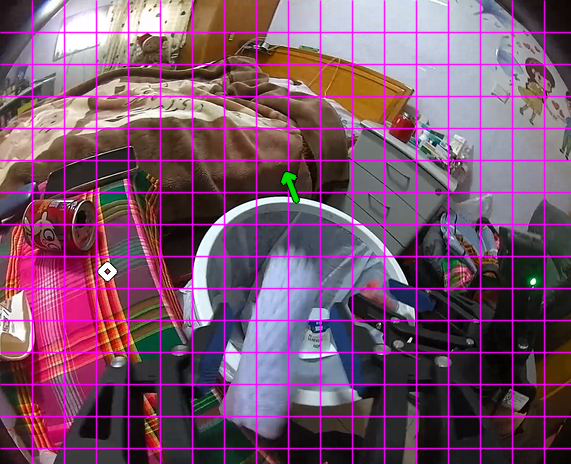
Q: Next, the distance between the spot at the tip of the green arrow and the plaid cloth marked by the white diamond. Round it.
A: 57 centimeters
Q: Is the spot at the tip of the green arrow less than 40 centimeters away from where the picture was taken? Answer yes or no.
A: no
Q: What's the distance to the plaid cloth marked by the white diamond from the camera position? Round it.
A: 15 centimeters
